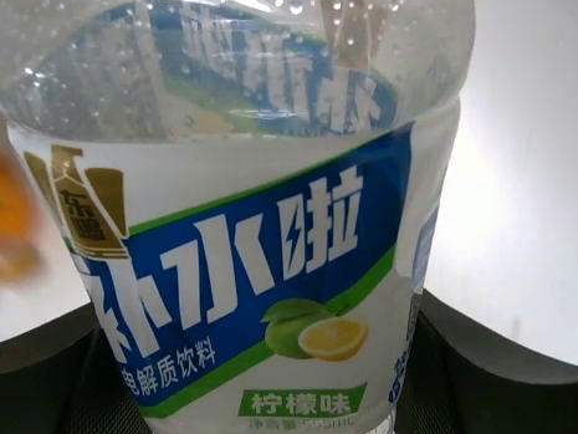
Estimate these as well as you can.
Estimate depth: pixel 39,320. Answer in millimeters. 431 millimeters.
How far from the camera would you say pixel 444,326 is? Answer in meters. 0.096 meters.
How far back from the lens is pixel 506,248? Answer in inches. 14.3 inches.
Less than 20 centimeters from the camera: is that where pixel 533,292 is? Nope.
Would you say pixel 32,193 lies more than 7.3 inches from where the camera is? Yep.
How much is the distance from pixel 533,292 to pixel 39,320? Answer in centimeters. 41.2 centimeters.
